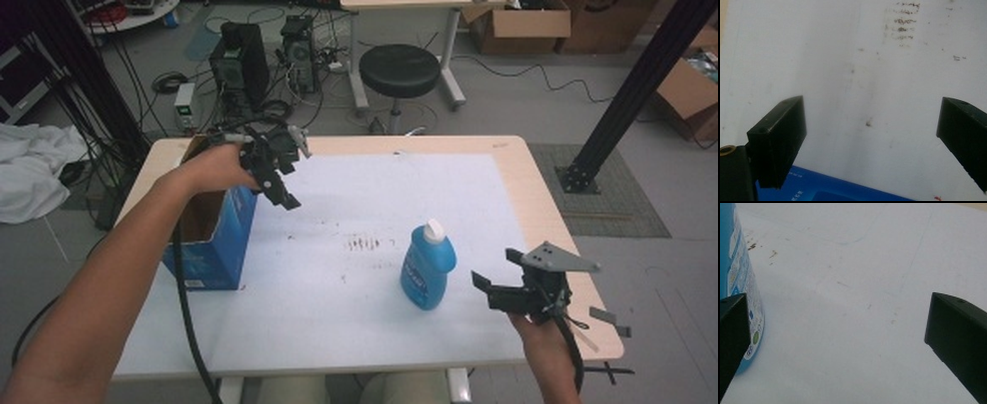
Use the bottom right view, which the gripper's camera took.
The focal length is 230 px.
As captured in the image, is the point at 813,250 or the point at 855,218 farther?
the point at 855,218

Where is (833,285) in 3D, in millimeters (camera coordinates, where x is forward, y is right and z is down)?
(257, -23, -20)

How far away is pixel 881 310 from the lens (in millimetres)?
244

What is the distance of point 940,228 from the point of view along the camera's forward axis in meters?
0.357

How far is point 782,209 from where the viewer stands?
34.6 cm

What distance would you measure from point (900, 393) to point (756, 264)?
0.202 metres

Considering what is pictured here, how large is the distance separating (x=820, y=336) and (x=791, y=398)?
0.059 m

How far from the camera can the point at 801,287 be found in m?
0.248

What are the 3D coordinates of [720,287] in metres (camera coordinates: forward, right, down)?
(0.107, -0.066, -0.008)

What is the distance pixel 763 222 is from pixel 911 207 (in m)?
0.236

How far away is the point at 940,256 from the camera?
31.4 cm

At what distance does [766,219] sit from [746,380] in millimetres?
241

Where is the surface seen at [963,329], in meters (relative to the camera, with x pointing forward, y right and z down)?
(0.088, 0.037, 0.009)

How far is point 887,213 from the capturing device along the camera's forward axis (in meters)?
0.370

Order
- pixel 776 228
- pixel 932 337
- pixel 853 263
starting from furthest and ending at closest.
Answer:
pixel 776 228, pixel 853 263, pixel 932 337

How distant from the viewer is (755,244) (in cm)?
28.6

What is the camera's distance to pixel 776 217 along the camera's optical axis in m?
0.331

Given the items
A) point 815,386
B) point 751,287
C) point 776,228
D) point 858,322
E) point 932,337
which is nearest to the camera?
point 932,337

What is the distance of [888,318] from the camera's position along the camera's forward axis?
0.781 feet

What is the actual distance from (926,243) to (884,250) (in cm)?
6.2

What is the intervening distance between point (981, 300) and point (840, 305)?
0.152 metres

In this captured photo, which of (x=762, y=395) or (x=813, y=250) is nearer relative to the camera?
(x=762, y=395)
